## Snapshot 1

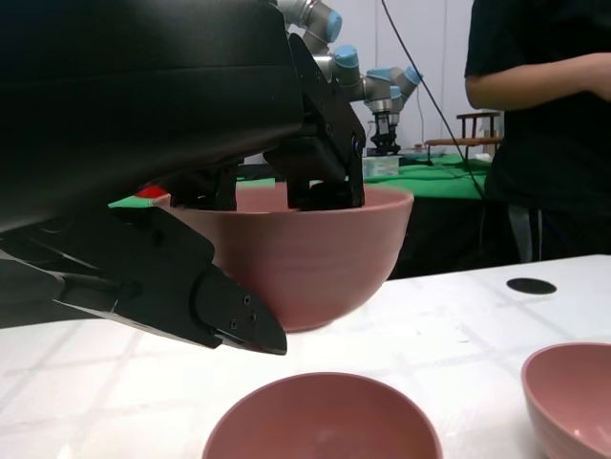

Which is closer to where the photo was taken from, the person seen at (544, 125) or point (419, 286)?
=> Point (419, 286)
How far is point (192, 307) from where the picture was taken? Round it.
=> 10 cm
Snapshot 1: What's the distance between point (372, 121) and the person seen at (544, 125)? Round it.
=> 65 cm
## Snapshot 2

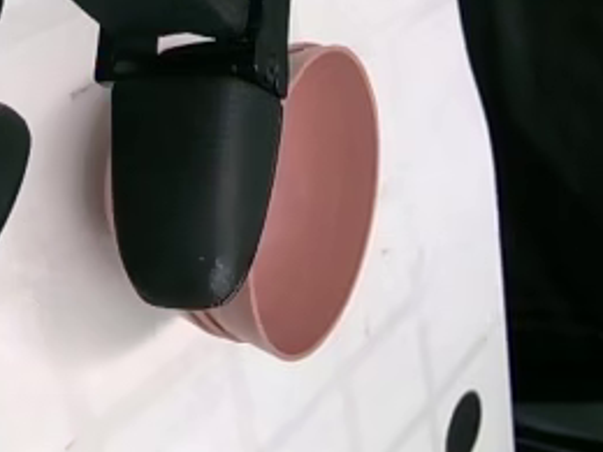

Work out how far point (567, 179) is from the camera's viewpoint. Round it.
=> 103 cm
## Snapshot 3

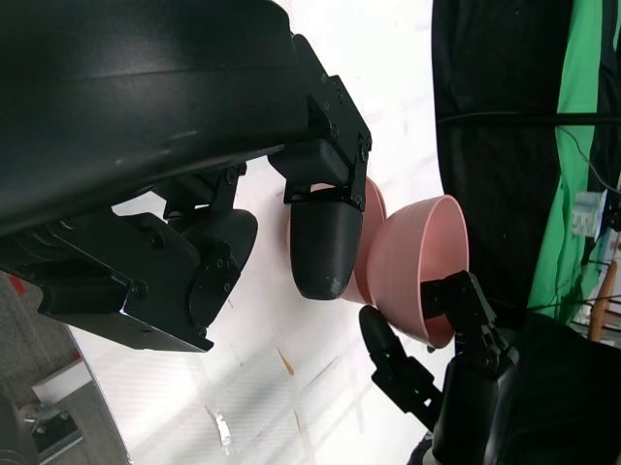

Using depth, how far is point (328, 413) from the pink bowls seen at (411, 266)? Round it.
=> 30 cm
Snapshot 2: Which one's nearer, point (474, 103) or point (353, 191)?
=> Point (353, 191)
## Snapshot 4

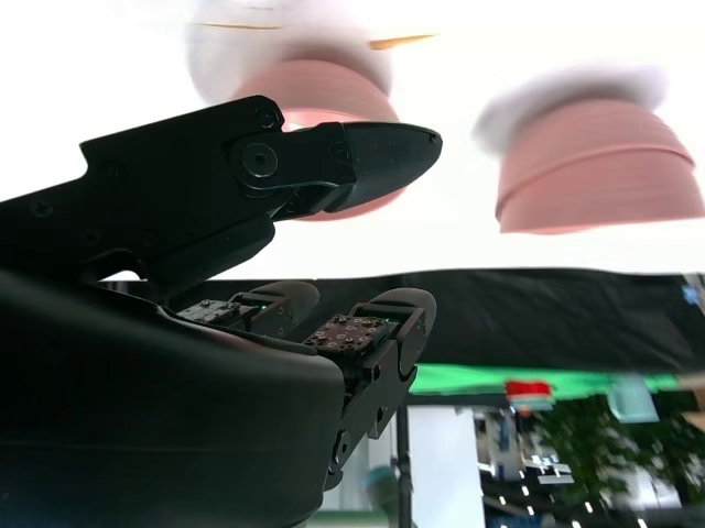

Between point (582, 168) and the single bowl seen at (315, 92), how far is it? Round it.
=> 17 cm
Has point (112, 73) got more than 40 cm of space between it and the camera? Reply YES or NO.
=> NO
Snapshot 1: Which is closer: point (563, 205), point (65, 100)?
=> Point (65, 100)
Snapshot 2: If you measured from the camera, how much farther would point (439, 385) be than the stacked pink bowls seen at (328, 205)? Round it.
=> 27 cm
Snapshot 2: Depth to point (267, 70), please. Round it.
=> 14 cm
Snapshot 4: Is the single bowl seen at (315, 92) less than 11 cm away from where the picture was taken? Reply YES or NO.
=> NO
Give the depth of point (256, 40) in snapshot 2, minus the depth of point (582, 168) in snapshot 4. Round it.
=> -13 cm
